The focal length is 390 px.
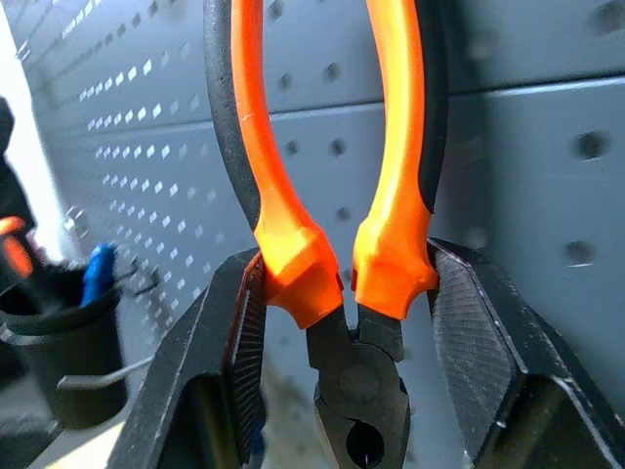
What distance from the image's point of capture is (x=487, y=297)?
6.9 centimetres

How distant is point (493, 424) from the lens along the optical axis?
2.52 inches

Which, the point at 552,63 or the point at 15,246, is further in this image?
the point at 15,246

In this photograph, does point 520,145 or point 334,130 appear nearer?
point 520,145

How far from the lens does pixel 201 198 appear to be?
0.228 metres

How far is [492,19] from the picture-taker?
0.093 metres

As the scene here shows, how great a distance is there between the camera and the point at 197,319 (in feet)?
0.227

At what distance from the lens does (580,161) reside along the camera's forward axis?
0.091 m

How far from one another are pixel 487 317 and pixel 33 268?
0.325 metres

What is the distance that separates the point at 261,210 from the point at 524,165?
69 millimetres

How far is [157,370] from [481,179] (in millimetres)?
94

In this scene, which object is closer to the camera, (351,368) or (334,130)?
(351,368)

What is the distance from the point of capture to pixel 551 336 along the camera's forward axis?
0.205 feet

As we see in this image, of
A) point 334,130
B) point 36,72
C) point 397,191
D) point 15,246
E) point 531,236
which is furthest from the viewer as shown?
point 36,72

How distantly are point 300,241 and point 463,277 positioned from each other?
0.111ft

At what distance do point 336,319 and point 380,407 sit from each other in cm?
2.4

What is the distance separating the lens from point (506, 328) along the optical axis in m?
0.064

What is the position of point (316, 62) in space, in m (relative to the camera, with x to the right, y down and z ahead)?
(0.003, -0.060, 0.135)

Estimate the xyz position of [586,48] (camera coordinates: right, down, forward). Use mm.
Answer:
(61, -41, 83)

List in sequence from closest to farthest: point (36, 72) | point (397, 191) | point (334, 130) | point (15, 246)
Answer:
point (397, 191) < point (334, 130) < point (15, 246) < point (36, 72)

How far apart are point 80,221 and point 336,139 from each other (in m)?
0.462

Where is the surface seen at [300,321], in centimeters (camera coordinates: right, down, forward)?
(-0.2, 2.1, 9.0)

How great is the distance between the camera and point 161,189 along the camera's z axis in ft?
0.871
